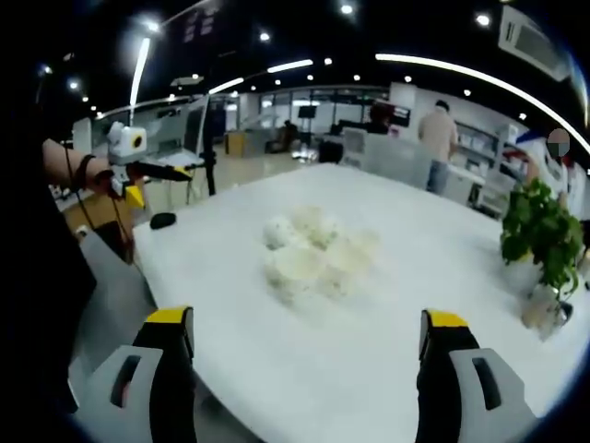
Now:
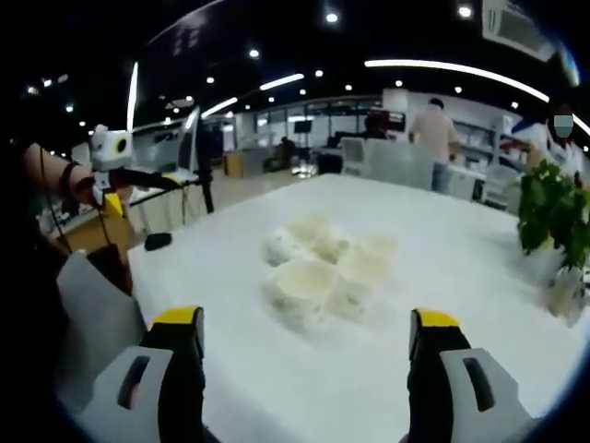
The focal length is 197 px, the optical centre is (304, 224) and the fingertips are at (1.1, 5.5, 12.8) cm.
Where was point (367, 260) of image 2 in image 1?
[354, 251]
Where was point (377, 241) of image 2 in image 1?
[366, 234]
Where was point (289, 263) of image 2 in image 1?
[285, 248]
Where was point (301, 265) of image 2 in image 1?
[296, 251]
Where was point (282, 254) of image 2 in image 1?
[279, 240]
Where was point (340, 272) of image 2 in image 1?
[329, 260]
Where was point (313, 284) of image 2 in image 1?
[305, 268]
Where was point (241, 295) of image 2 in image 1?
[239, 274]
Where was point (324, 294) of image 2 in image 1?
[313, 277]
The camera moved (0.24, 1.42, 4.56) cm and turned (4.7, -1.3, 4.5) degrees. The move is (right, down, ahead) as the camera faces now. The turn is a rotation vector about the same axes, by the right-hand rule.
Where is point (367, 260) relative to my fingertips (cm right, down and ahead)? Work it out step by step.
Match in image 1: (354, 251)
Lens distortion: small
With the camera's turn undone = (354, 251) rotated by (-4.7, 1.3, -4.5) degrees = (362, 264)
Parallax in x = 362 - 367 = -5 px, too small to triangulate
Depth ≈ 26.3 cm
Right of the camera ≈ 8.9 cm
Down from the camera ≈ 5.0 cm
Offset = (right, down, depth) - fingertips = (8.9, 5.0, 26.3) - (1.1, 5.5, 12.8) = (7.8, -0.5, 13.5) cm
Would closing now pinch that exact spot? no
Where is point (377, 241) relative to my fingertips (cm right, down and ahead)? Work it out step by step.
Match in image 1: (366, 234)
Lens distortion: small
With the camera's turn undone = (366, 234) rotated by (-4.7, 1.3, -4.5) degrees = (373, 245)
Parallax in x = 373 - 377 = -4 px, too small to triangulate
Depth ≈ 31.9 cm
Right of the camera ≈ 12.5 cm
Down from the camera ≈ 2.8 cm
Offset = (right, down, depth) - fingertips = (12.5, 2.8, 31.9) - (1.1, 5.5, 12.8) = (11.4, -2.7, 19.1) cm
Would closing now pinch that exact spot? no
